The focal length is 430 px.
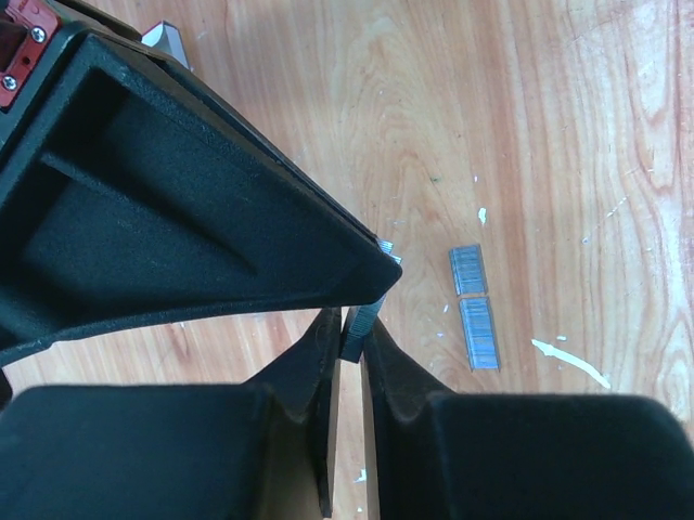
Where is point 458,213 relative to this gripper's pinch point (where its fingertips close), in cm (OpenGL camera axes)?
(4.6, 4.0, -3.5)

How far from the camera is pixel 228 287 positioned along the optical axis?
102 millimetres

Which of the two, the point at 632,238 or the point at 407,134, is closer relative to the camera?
the point at 632,238

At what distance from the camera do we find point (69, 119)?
0.256 feet

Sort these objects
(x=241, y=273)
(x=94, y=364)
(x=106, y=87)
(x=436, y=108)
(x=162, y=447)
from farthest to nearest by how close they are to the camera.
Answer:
(x=94, y=364) → (x=436, y=108) → (x=241, y=273) → (x=106, y=87) → (x=162, y=447)

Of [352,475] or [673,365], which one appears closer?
[673,365]

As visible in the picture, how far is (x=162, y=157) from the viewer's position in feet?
0.295

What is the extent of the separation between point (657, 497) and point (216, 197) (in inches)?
3.49

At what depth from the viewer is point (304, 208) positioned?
3.83 inches

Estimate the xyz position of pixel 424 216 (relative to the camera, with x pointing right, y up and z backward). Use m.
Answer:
(0.032, 0.022, -0.192)

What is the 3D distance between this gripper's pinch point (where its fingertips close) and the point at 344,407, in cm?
11.4

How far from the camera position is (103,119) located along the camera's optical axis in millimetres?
85

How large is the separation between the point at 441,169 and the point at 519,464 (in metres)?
0.165

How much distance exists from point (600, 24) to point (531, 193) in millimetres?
61

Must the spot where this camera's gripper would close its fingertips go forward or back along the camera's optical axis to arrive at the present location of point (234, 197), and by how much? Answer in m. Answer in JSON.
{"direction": "back", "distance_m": 0.055}

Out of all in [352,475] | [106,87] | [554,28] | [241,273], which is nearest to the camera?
[106,87]

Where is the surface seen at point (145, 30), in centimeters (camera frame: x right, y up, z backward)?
(-12.2, 13.6, -24.5)

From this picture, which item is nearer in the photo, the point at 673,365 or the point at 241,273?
the point at 241,273

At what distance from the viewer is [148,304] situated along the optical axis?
0.330 ft

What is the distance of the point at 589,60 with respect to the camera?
0.148m

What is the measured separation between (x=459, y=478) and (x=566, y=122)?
6.33 inches

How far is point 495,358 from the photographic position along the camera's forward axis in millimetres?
191

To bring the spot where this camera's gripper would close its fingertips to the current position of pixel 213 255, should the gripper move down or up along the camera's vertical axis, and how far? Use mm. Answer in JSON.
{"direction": "up", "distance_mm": 21}

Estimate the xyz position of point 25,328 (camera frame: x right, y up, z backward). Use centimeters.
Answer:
(-7.2, -1.4, -9.2)

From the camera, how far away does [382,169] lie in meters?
0.196

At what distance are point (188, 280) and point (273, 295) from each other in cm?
2.0

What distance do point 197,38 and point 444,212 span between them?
6.52 inches
